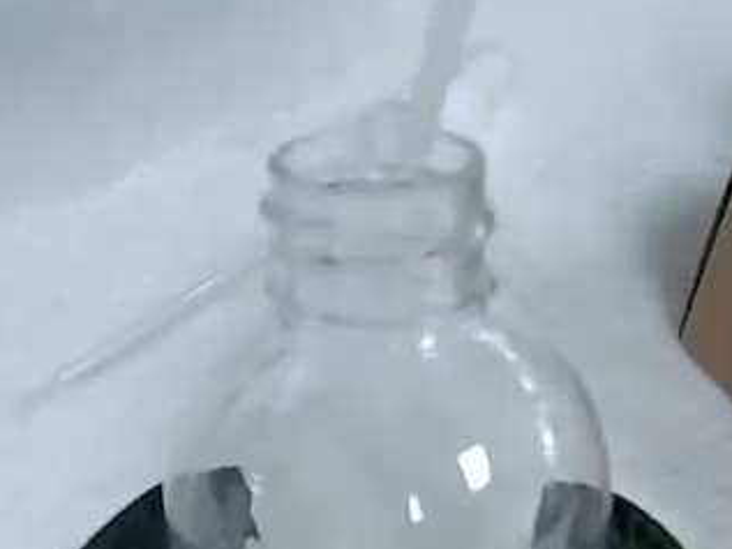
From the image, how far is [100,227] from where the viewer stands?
253 millimetres

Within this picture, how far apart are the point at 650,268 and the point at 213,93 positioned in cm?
12.5

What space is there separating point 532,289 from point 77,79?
0.137 metres

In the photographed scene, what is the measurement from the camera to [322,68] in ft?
0.973

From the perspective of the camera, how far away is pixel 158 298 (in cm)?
23.8

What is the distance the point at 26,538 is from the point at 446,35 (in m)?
0.185

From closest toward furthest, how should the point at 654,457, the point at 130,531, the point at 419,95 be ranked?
the point at 130,531
the point at 654,457
the point at 419,95

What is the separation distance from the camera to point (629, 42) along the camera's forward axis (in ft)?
1.011

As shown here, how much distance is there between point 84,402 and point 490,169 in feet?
0.384

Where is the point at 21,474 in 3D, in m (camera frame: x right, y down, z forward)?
(-0.068, 0.040, 0.206)

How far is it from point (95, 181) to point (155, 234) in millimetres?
24

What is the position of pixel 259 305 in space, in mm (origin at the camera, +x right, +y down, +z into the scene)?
(-24, 7, 234)

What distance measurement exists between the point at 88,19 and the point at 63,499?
158mm

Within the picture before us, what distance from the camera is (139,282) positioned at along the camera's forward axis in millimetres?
241

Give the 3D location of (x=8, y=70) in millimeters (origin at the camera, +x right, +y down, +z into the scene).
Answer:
(-96, -54, 292)

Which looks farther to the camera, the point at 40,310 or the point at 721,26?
the point at 721,26

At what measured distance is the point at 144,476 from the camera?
0.677ft

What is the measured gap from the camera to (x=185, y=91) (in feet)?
0.944

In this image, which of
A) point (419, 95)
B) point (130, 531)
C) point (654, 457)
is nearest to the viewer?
point (130, 531)

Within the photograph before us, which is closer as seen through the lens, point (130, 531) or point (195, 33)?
point (130, 531)

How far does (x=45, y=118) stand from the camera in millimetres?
279

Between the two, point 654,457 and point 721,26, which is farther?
point 721,26

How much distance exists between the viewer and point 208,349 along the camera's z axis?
0.749 ft
